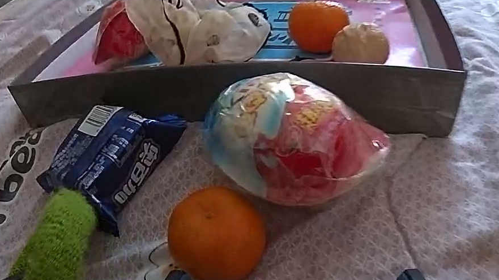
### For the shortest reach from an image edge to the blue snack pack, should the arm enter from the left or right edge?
Left

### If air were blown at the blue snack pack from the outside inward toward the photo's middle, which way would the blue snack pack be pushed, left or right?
Right

